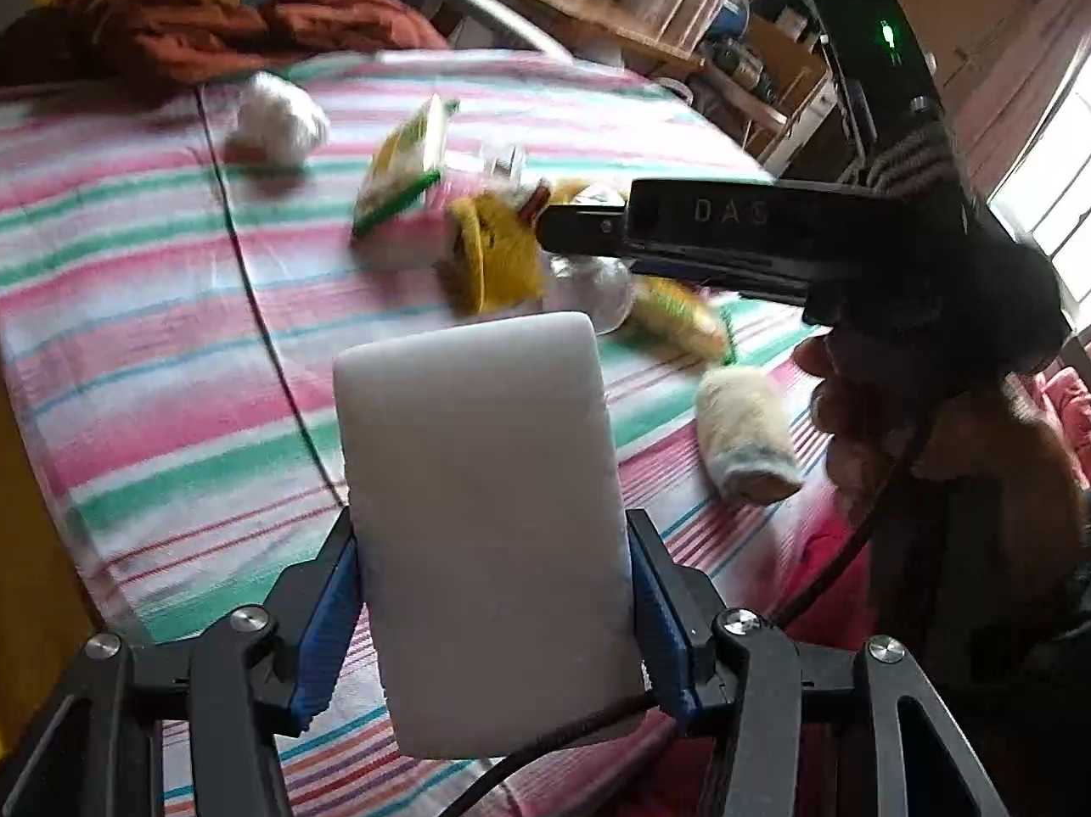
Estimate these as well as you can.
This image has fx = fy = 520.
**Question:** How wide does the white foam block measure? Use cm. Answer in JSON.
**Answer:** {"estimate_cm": 5.5}

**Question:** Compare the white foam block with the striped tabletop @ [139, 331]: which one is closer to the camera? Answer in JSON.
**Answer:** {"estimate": "white foam block"}

